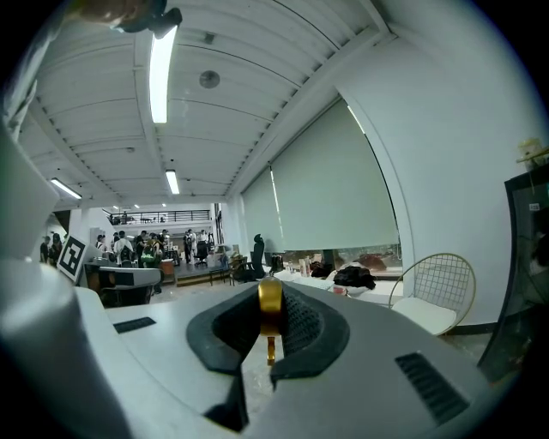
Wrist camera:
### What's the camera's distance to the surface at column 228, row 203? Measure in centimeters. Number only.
456

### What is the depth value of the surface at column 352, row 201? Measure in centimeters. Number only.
127

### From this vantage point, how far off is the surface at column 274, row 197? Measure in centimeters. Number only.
249

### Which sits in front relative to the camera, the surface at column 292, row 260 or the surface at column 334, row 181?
surface at column 334, row 181

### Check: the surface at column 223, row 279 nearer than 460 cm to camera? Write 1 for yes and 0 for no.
1

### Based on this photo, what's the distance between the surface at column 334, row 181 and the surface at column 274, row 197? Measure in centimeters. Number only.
126

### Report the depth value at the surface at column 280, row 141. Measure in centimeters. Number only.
206

